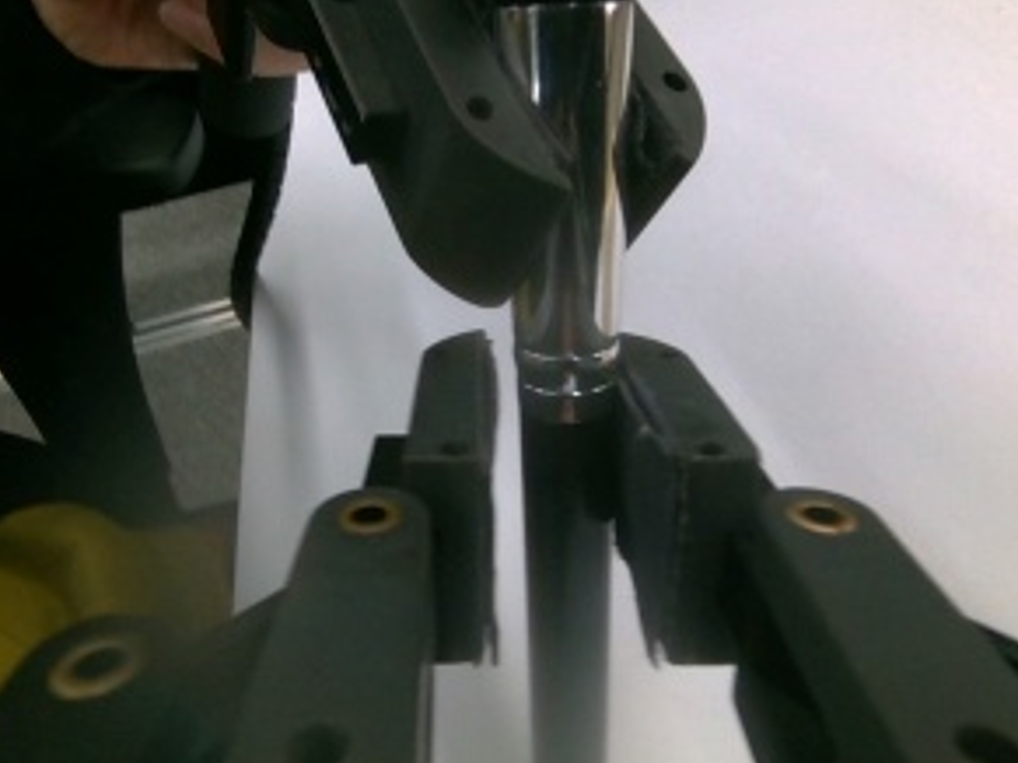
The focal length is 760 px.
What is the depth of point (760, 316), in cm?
27.4
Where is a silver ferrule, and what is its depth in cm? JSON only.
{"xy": [561, 43], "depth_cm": 7.0}
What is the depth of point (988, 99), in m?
0.35
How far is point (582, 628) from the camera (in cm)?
9.5
